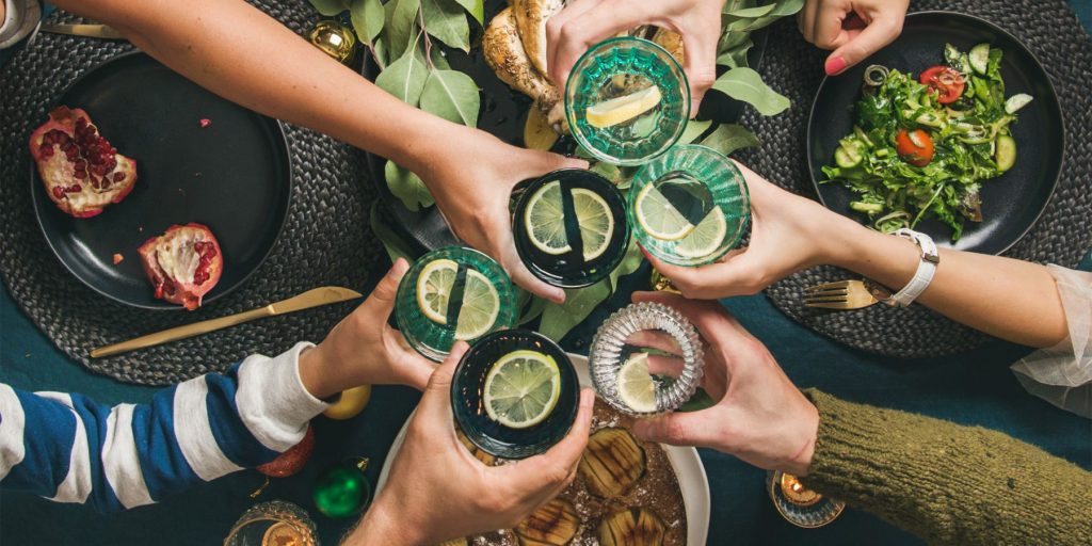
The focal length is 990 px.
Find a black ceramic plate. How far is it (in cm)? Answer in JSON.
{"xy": [171, 178], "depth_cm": 87.1}
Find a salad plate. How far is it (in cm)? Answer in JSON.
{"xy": [997, 190], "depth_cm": 89.7}
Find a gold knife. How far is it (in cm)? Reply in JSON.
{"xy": [233, 319], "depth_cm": 86.1}
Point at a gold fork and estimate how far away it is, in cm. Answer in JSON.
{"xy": [845, 294], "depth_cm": 85.1}
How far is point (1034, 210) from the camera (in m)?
0.884
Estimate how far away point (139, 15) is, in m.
0.701
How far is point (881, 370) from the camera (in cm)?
93.3
